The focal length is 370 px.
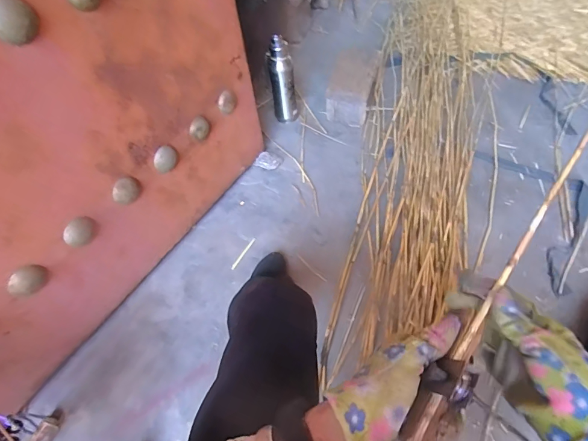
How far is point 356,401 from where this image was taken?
27.2 cm

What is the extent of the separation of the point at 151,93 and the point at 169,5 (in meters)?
0.166

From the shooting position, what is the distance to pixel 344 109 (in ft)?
4.262

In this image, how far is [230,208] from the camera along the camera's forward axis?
3.673ft

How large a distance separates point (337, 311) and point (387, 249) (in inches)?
8.03

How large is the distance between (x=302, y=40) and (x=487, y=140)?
966mm

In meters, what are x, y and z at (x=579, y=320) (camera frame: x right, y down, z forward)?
(0.629, 0.219, 0.798)

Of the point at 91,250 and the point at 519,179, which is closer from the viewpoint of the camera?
the point at 91,250

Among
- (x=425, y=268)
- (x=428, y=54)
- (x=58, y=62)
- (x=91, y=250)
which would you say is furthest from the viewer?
(x=428, y=54)

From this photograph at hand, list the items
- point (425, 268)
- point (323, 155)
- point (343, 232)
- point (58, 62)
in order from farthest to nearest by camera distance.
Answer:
1. point (323, 155)
2. point (343, 232)
3. point (425, 268)
4. point (58, 62)

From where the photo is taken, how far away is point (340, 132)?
4.194 feet

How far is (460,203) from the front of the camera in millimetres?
1015

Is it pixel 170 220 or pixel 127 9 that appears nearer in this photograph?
pixel 127 9

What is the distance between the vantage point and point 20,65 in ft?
1.817

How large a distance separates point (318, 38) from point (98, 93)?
4.086 feet

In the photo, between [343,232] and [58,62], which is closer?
[58,62]

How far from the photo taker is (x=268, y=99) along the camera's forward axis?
4.619 ft

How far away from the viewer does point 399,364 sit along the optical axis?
28.2 cm

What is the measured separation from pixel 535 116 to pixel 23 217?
57.41 inches

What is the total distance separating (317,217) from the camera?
1.048 meters

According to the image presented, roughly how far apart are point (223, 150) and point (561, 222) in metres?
0.932

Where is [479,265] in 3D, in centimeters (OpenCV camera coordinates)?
(46.2, 11.1, 91.0)

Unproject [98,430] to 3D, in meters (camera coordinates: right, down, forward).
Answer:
(-0.402, 0.433, 0.789)
